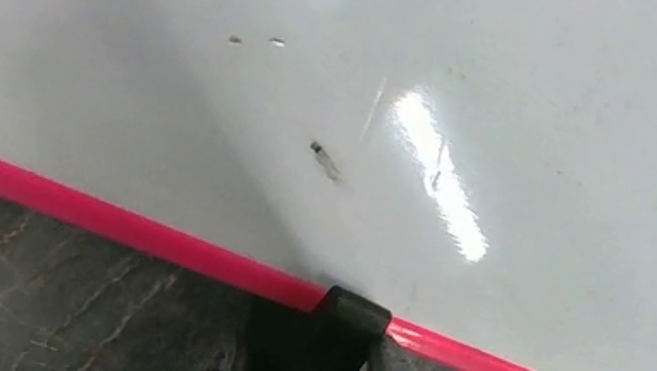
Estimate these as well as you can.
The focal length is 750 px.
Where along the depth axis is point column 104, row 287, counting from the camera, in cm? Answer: 14.7 centimeters
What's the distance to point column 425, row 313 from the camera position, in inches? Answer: 6.6 inches
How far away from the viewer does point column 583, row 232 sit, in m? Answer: 0.177 meters
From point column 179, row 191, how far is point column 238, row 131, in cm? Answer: 1.7 centimeters
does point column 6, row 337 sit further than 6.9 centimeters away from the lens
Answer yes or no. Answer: Yes
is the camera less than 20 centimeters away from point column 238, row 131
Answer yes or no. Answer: Yes
